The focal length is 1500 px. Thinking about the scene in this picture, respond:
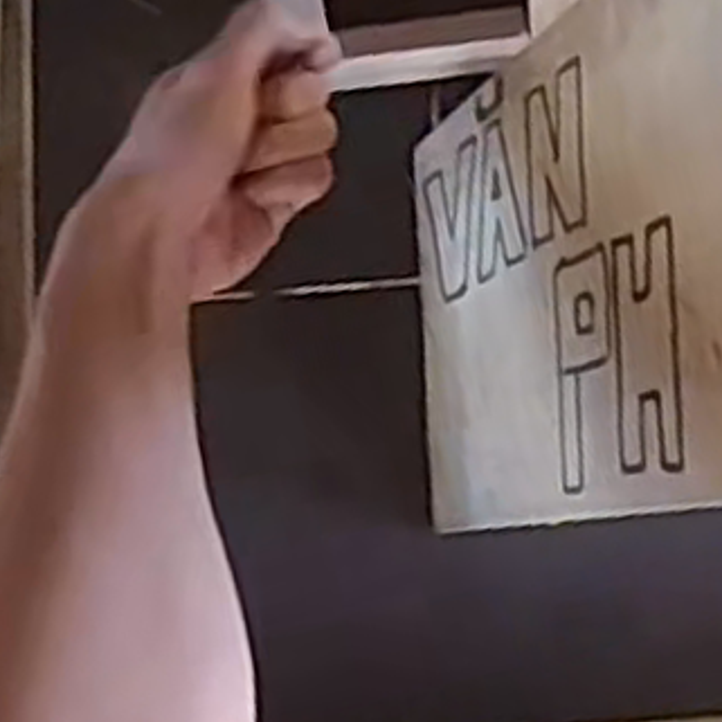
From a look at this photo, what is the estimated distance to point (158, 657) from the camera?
422 mm

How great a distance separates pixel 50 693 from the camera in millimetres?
397

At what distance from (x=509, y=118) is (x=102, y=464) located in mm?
220

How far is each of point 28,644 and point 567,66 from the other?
26.8 cm

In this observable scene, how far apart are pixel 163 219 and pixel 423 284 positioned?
0.166 meters

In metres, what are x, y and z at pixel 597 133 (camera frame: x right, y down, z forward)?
(0.080, -0.077, 0.503)

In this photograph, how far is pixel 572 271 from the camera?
52.8 centimetres

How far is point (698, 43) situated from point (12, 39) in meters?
0.368

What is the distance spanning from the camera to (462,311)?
63.6cm

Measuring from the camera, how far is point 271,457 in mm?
674

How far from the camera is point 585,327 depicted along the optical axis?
0.519 meters

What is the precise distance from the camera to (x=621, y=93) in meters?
0.483

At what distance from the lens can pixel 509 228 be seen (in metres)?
0.589

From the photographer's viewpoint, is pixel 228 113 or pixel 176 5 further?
pixel 176 5

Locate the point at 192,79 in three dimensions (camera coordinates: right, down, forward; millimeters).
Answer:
(-65, -108, 569)

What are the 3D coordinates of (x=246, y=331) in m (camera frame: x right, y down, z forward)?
(-0.051, -0.013, 0.672)

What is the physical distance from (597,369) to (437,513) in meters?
0.179

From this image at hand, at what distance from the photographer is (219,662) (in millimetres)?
440
